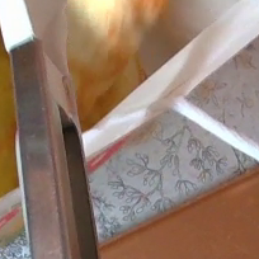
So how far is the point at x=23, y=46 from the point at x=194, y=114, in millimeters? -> Around 312 mm, point to point.
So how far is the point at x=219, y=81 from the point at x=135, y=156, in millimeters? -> Around 98 mm, point to point.
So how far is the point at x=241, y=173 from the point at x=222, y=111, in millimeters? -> Around 55 mm, point to point.
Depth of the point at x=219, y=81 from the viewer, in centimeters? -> I'd say 41.7 cm.
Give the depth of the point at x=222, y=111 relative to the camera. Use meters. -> Maybe 0.413 m.
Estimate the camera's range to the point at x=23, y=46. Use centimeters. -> Close to 9.7 cm.
